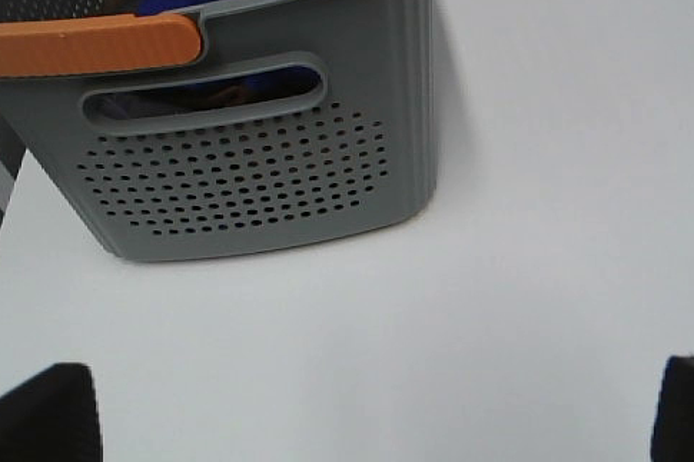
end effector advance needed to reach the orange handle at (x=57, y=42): 21.9 cm
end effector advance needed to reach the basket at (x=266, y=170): 28.2 cm
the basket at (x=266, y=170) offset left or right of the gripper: 5.8 cm left
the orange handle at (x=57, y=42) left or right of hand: left
